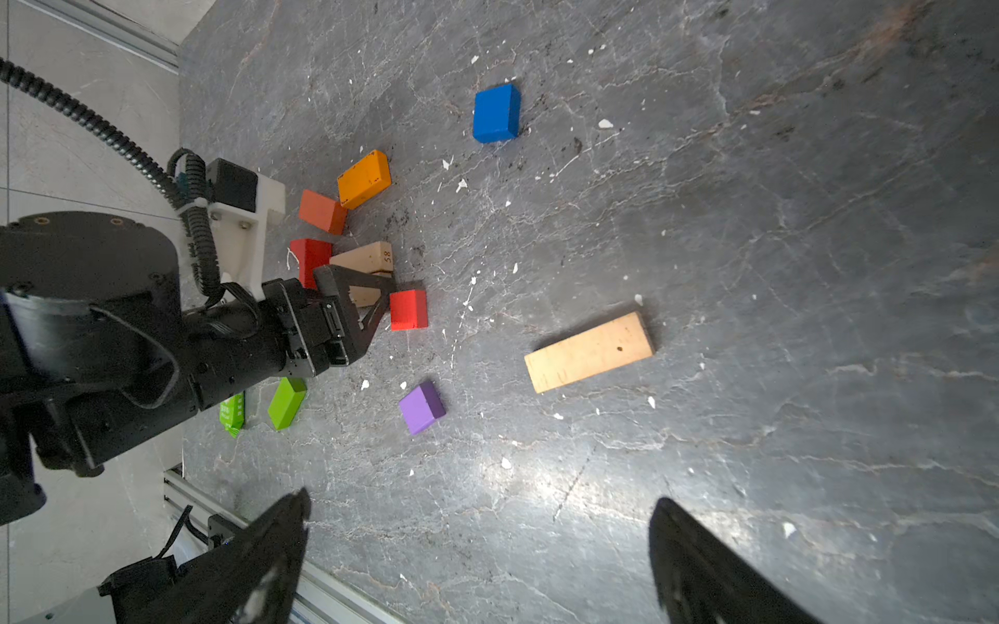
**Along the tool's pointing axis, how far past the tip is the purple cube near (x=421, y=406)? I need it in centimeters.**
approximately 16.0 cm

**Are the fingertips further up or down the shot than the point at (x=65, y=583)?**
up

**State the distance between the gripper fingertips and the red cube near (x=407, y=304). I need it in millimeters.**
approximately 213 mm

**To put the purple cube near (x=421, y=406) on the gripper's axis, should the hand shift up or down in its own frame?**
down

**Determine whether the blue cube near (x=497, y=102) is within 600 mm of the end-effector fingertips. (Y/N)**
Y

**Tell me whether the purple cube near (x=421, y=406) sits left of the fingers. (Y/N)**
Y

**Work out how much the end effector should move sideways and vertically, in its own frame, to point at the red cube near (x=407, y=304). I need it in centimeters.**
left: 5.6 cm and down: 3.7 cm

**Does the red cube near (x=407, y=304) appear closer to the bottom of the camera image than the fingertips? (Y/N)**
N

